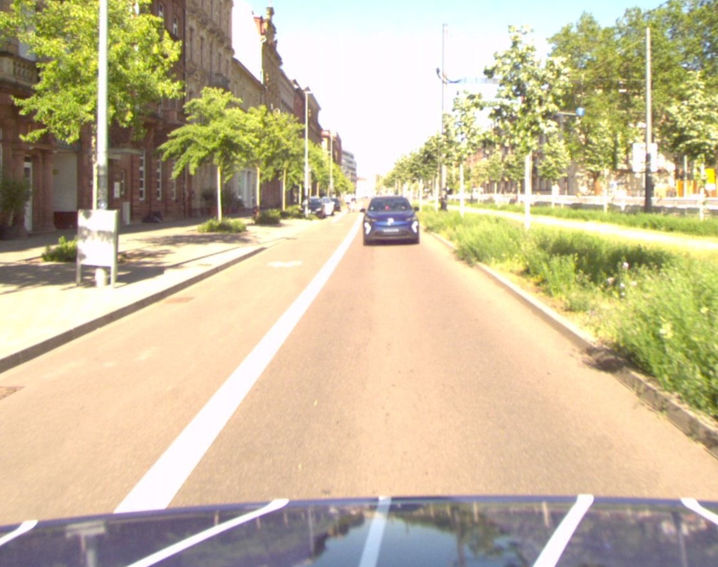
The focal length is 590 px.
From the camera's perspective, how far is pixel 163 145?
30036 mm

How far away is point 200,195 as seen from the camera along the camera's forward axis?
37852mm

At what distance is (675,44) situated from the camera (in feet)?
178

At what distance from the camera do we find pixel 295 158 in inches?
1666

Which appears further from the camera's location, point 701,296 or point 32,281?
point 32,281

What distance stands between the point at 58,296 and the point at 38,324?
7.01 ft

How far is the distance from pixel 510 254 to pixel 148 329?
24.6 feet

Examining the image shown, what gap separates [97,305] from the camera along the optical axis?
9.09 m

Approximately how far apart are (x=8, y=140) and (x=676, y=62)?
5937cm

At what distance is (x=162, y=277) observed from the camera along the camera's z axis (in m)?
12.0

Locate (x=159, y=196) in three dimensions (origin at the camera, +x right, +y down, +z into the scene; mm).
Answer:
(-10236, -4627, 30854)

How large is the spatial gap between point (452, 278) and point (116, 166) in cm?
1928

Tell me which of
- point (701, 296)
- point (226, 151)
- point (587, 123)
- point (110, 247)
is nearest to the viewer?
point (701, 296)

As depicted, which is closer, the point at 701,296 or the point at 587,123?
the point at 701,296

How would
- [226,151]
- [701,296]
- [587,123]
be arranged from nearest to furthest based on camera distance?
[701,296] → [226,151] → [587,123]

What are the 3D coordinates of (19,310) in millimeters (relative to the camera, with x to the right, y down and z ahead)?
(-4715, 324, 8672)

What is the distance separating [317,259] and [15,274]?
22.8 feet

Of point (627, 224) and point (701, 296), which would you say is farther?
point (627, 224)

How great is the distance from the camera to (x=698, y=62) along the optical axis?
2567 inches

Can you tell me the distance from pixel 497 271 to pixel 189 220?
2409 centimetres

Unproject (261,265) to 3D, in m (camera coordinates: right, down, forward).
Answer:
(-2.39, -0.52, 15.13)

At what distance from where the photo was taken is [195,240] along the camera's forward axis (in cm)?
2088

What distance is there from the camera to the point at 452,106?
23000mm
